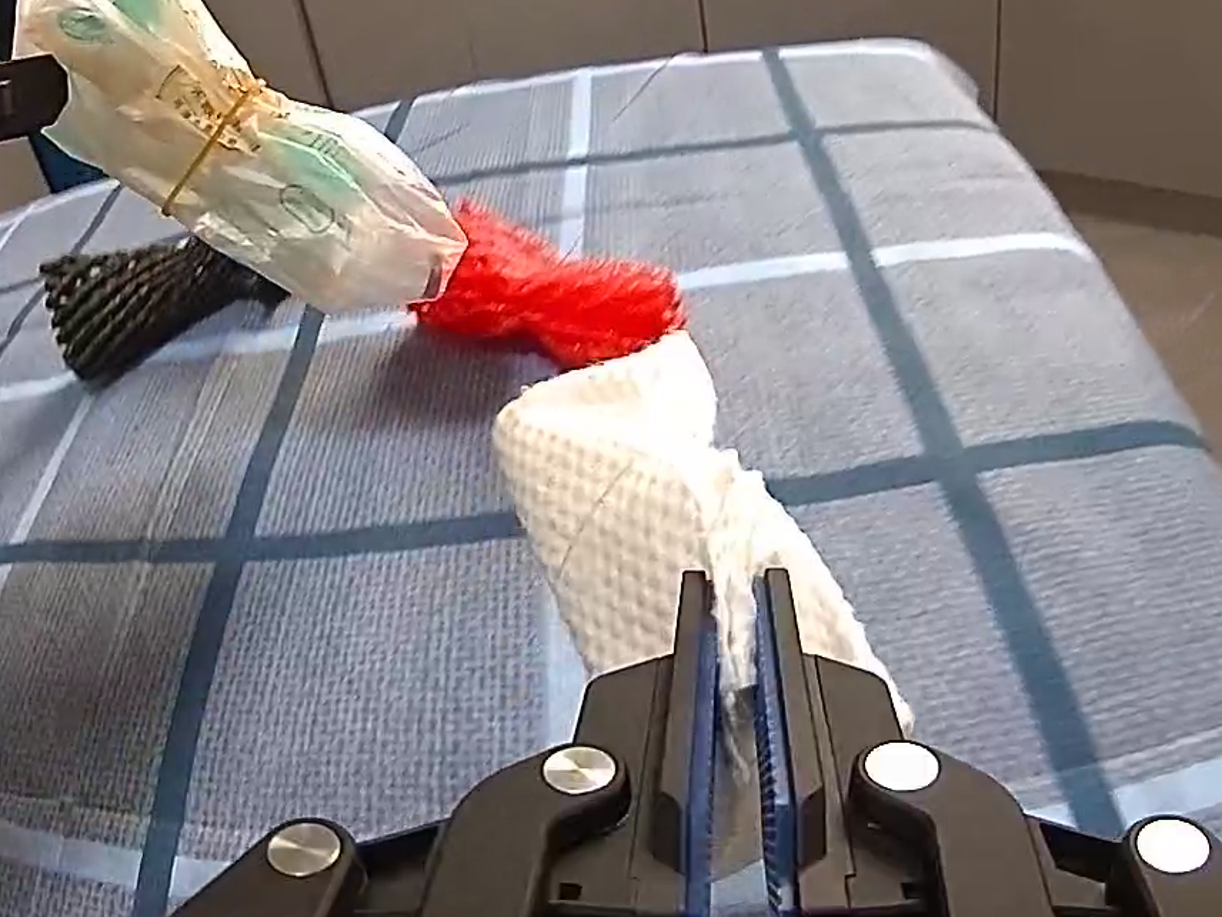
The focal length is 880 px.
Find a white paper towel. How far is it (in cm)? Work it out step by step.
Location: (628, 497)
Endpoints: (566, 622), (773, 499)
Apparent span = √((773 − 566)² + (622 − 499)²) = 241 px
Physical span ≈ 3.9 cm
Depth = focal length × physical span / apparent span = 880 × 3.9 / 241 = 14.2 cm
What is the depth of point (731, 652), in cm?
12.1
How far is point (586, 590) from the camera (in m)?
0.137
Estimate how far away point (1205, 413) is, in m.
0.902
